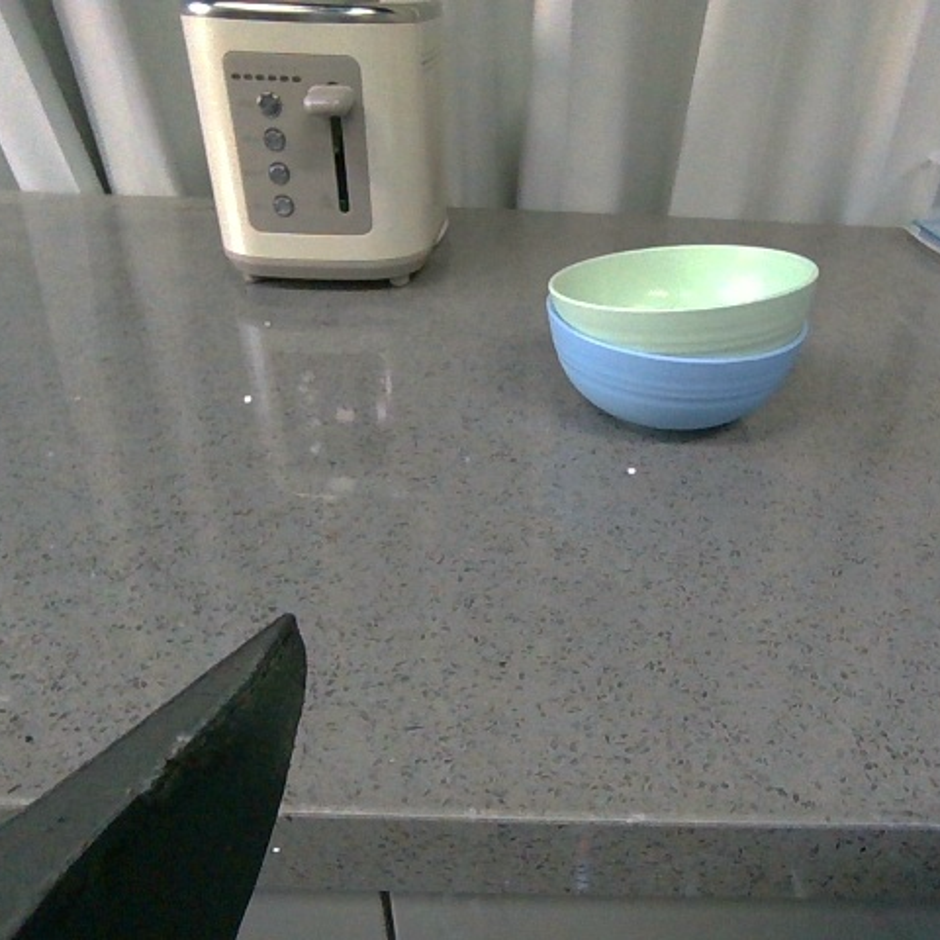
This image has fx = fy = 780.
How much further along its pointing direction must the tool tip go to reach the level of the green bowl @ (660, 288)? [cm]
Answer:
36.9 centimeters
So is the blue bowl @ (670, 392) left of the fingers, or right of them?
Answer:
right
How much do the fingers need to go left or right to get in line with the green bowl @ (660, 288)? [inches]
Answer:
right 2.2 inches
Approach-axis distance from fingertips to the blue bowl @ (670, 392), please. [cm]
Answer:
26.0 centimeters
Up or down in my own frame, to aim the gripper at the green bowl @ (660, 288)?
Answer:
down
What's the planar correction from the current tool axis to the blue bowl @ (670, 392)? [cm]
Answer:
right 4.8 centimeters, then down 7.7 centimeters
